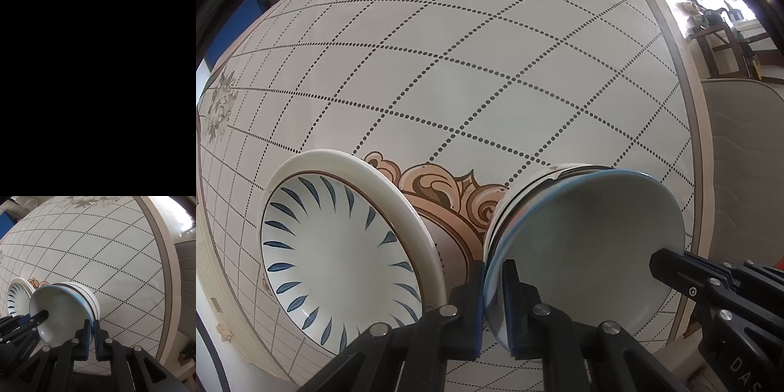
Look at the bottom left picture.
the spot at (50, 237) depth from viewpoint: 0.191 meters.
viewer distance to the spot at (128, 281): 0.184 meters.
the spot at (128, 281) ↔ the spot at (17, 323) distance: 0.226 meters.
measured depth of the spot at (151, 248): 0.160 meters.
Euclidean the spot at (29, 277)–the spot at (50, 237): 0.133 meters.
front-most of the spot at (36, 264), the spot at (17, 323): The spot at (17, 323).
